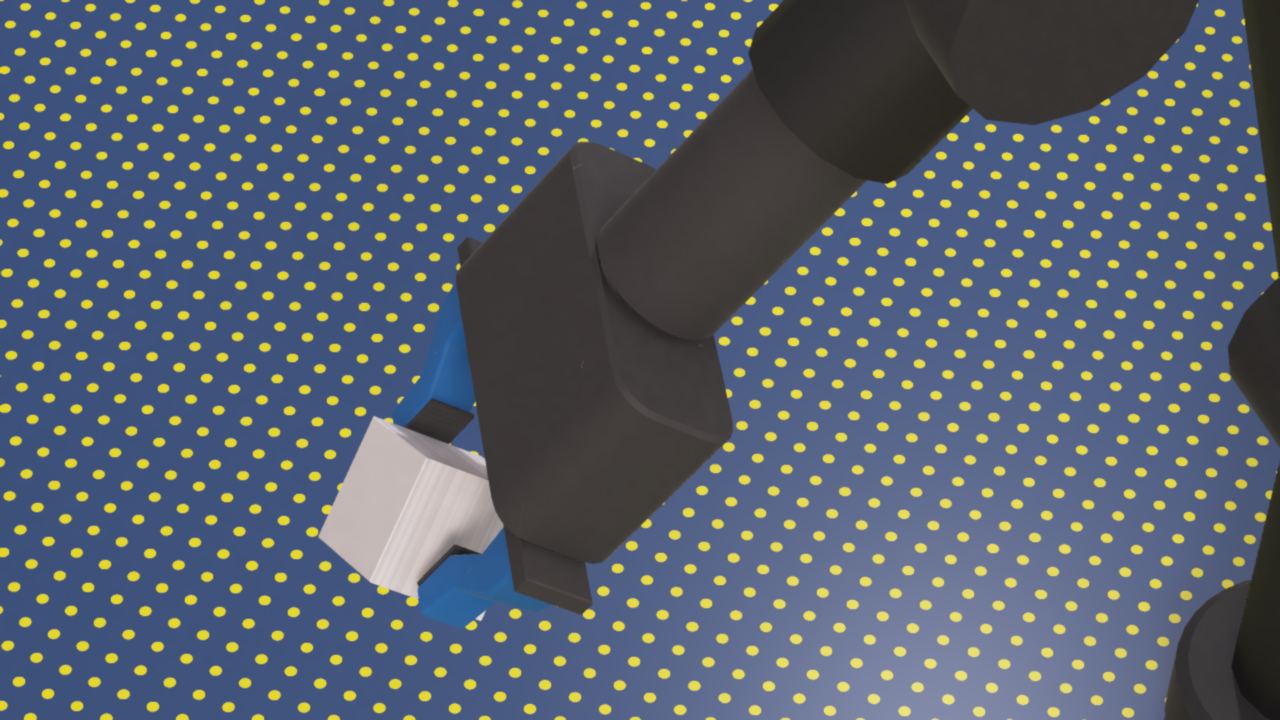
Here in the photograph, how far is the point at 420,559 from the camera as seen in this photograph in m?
1.08

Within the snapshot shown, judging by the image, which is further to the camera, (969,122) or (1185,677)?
(969,122)

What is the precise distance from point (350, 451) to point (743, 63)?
254 millimetres

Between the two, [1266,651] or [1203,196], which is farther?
[1203,196]

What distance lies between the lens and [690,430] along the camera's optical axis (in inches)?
39.99

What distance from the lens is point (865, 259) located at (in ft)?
5.01

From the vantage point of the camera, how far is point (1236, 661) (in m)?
1.35

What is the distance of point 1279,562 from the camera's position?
129.5 centimetres

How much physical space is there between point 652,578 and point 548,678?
0.191 ft

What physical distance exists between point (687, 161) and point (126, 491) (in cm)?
47.8

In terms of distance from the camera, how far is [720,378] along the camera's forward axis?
103.9 centimetres

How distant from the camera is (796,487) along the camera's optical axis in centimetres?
145.1

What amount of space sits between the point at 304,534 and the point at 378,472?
0.34 metres

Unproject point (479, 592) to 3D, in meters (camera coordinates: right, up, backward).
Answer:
(-0.042, -0.061, -1.052)

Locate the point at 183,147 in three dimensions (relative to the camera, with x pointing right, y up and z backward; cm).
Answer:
(-17.8, 8.3, -155.4)

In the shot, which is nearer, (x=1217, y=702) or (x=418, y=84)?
(x=1217, y=702)

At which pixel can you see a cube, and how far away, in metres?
(409, 506), 1.077 metres

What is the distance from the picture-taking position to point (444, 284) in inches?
59.49
